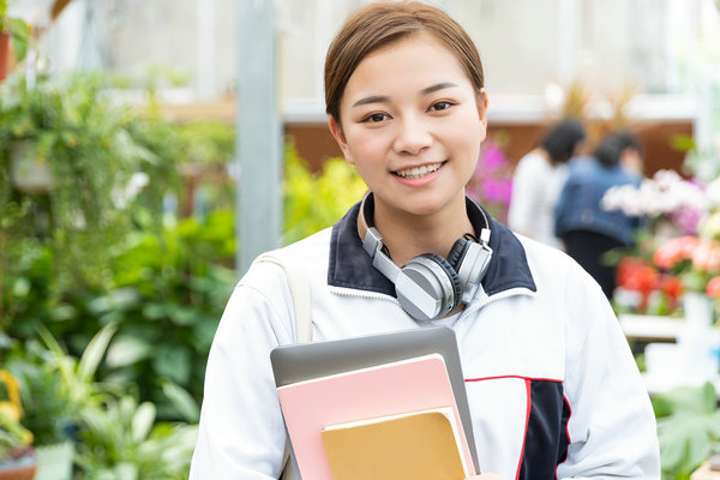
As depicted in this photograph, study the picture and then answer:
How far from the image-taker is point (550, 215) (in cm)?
639

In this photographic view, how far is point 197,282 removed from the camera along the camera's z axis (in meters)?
5.10

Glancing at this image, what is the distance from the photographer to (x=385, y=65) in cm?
122

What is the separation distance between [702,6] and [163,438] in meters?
8.18

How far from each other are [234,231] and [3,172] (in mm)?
2336

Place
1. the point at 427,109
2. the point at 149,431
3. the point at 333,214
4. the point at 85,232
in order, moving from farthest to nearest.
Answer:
the point at 333,214 → the point at 149,431 → the point at 85,232 → the point at 427,109

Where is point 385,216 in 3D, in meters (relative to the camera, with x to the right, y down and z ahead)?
(0.04, -0.03, 1.33)

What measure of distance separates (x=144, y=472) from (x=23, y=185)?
4.59 ft

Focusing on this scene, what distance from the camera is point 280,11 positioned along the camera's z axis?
12.5ft

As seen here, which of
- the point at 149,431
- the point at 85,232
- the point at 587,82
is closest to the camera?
the point at 85,232

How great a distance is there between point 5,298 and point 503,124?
21.3 ft

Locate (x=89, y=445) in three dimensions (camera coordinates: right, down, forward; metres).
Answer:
(-1.20, 0.92, 4.09)

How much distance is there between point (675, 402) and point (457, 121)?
1820mm

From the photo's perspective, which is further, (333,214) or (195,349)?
(333,214)

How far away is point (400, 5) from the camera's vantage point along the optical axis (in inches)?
50.5

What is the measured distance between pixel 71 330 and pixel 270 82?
98.5 inches

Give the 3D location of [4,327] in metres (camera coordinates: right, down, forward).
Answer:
(-1.65, 0.40, 4.27)

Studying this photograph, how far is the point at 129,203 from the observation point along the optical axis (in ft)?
11.2

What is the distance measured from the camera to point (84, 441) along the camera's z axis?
13.5 feet

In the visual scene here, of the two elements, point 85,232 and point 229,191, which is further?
point 229,191

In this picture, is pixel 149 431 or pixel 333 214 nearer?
pixel 149 431

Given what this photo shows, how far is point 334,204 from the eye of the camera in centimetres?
639

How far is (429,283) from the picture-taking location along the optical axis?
1.22 metres
